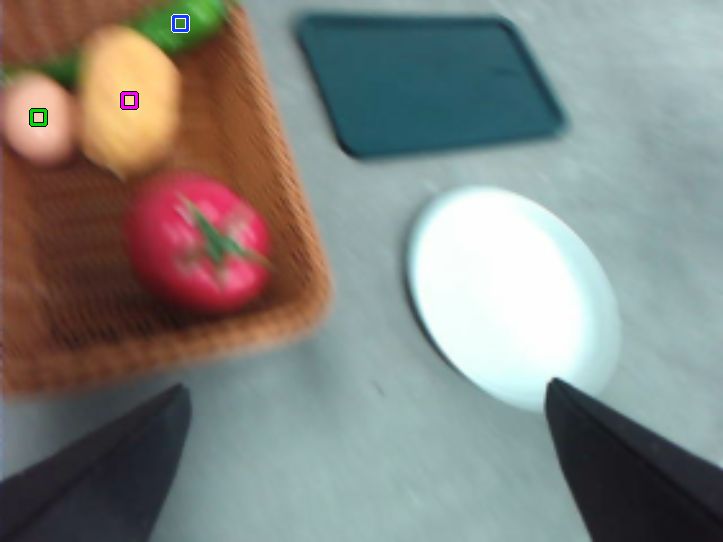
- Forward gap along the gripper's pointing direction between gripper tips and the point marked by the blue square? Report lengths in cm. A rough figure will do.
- Only counting the approach direction, the point marked by the blue square is forward of the fingertip plane by 31cm.
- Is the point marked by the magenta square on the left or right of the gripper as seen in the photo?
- The point marked by the magenta square is positioned to the gripper's left.
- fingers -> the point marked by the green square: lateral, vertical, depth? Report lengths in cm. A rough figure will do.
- The TCP reaches the point marked by the green square after a tool-frame translation of 21cm left, 5cm up and 23cm forward.
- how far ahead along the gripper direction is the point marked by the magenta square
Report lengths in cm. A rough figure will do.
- The remaining forward travel before the fingers are even with the point marked by the magenta square is 23cm.
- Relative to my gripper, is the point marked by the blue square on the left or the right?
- The point marked by the blue square lies to the gripper's left.
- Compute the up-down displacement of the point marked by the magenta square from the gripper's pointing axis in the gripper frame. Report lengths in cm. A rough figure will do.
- The end-effector-frame vertical offset from the gripper line to the point marked by the magenta square comes out to 6cm up.
